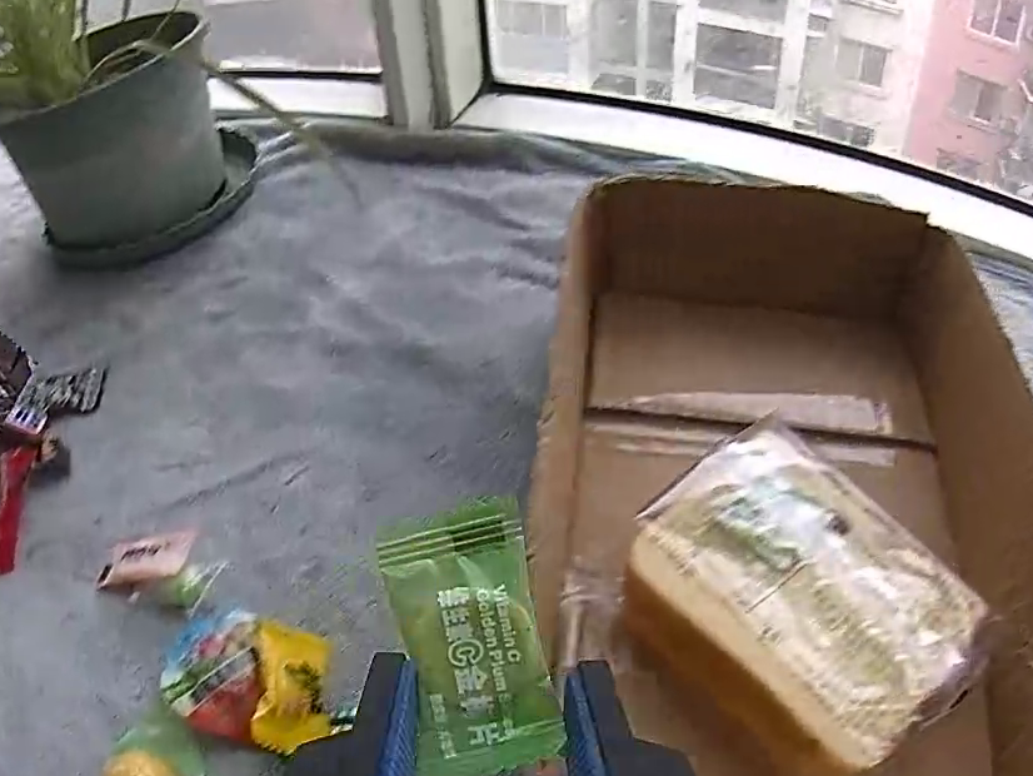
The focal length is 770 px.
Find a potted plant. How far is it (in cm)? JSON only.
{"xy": [103, 118], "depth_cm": 34.2}
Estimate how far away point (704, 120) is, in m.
0.426
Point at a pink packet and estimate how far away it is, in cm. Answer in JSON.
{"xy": [143, 560], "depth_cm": 27.5}
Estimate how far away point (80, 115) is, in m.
0.333
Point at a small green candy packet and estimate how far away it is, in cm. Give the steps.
Pixel: (472, 653)
Edges: (410, 657), (535, 632)
Span in pixels = sqrt((535 - 410)**2 + (657 - 632)**2) = 127 px
Physical span ~ 2.1 cm
Depth = focal length * physical span / span in pixels = 770 * 2.1 / 127 = 12.7 cm
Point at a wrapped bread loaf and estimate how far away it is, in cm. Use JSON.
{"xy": [799, 608], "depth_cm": 20.5}
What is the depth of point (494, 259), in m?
0.382
